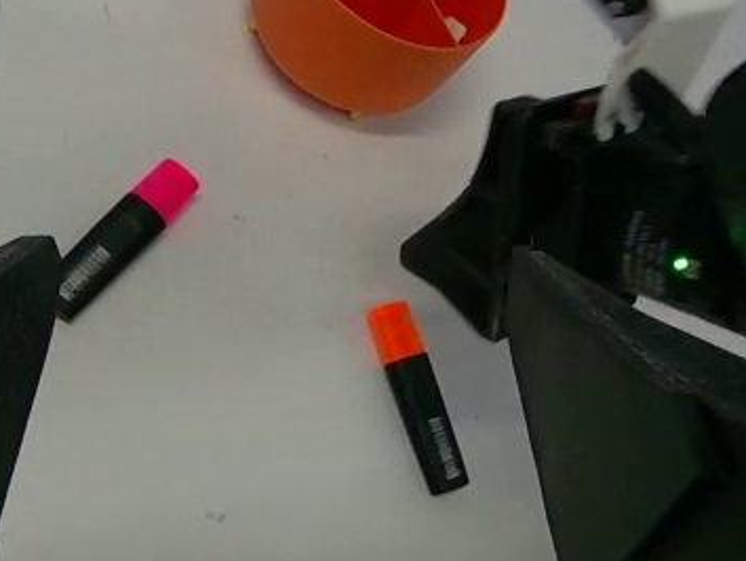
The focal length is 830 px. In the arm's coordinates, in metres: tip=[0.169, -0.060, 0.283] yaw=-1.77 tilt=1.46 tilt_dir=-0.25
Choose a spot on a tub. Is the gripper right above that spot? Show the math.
Tub: pixel (374, 3)
Where the gripper would land: (46, 515)
Gap right in the image ≈ 0.130 m
Gap up in the image ≈ 0.282 m
Image right, in the arm's axes = (cos(yaw), sin(yaw)) = (cos(-1.77), sin(-1.77)) = (-0.198, -0.980)
Image up, in the arm's axes = (-sin(yaw), cos(yaw)) = (0.980, -0.198)
Move = gap right × image right + gap up × image up = 0.130 × (-0.198, -0.980) + 0.282 × (0.980, -0.198) = (0.251, -0.183) m
New position = tip + move = (0.169, -0.060) + (0.251, -0.183) = (0.420, -0.243) m
Distance to move = √(0.251² + (-0.183)²) = 0.311 m
Lined up (within 0.02 m)? 0.311 ≥ 0.02, so no
